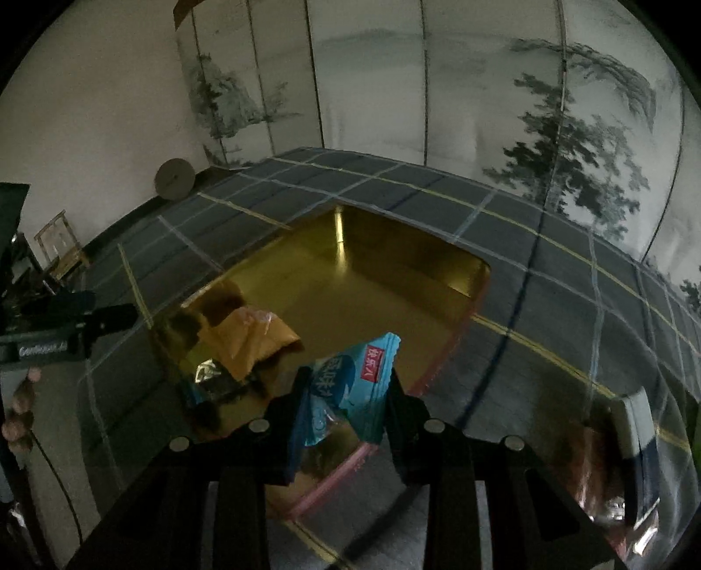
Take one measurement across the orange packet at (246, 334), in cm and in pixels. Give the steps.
Real size ≈ 4.7 cm
Opposite edges: (230, 312), (265, 359)
Size in the image = √((265 - 230)² + (359 - 312)²) = 59 px
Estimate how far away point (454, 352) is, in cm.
20.6
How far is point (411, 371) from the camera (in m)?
0.198
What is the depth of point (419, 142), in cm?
92.4
